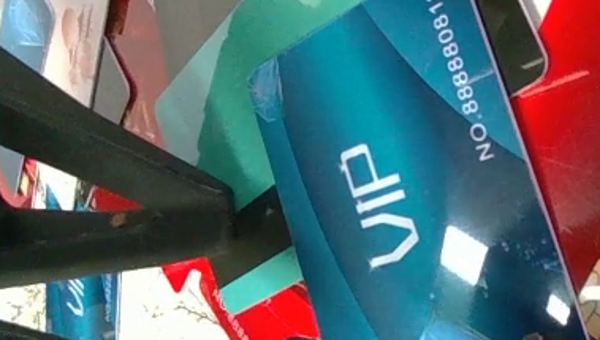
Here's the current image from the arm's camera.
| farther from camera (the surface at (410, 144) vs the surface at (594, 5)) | The surface at (410, 144) |
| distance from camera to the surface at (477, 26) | 9.4 centimeters |
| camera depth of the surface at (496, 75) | 9.3 centimeters |
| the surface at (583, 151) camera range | 8.4 centimeters |
